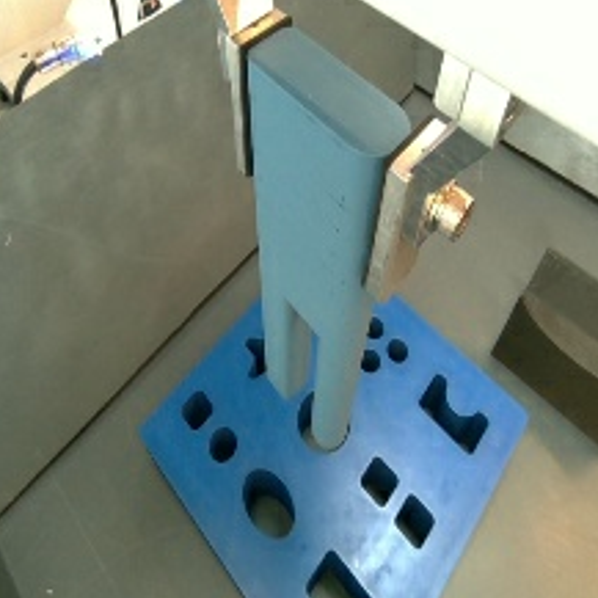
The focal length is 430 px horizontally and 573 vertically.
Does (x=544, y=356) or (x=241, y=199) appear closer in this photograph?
(x=544, y=356)

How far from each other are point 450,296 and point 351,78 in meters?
0.386

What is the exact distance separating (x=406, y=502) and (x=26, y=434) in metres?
0.331

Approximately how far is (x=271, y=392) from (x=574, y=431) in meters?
0.288

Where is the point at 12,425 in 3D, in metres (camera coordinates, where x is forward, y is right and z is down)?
(0.370, -0.250, 0.083)

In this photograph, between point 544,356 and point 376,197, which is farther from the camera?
point 544,356

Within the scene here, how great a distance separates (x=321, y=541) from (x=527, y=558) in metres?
0.181

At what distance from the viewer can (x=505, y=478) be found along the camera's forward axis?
38.9cm

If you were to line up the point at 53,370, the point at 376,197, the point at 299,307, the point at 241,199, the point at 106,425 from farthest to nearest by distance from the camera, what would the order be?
1. the point at 241,199
2. the point at 106,425
3. the point at 53,370
4. the point at 299,307
5. the point at 376,197

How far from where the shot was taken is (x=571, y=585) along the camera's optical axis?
0.350 m

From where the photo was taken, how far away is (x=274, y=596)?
0.301 m

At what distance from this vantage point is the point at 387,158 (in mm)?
115

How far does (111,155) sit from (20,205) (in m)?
0.085

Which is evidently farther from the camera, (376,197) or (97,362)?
(97,362)

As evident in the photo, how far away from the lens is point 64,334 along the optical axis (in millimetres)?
388

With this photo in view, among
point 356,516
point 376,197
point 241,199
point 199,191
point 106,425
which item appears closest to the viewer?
point 376,197

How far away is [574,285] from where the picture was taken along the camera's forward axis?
0.401 m

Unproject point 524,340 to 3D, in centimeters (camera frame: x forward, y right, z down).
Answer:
(40.7, 21.2, 2.9)

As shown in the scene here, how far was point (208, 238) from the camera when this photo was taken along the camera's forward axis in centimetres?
46.8

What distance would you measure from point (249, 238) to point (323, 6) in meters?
0.239

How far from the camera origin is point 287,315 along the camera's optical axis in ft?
0.656

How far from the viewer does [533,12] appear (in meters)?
0.066

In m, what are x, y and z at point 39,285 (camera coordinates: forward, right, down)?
(0.376, -0.230, -0.009)
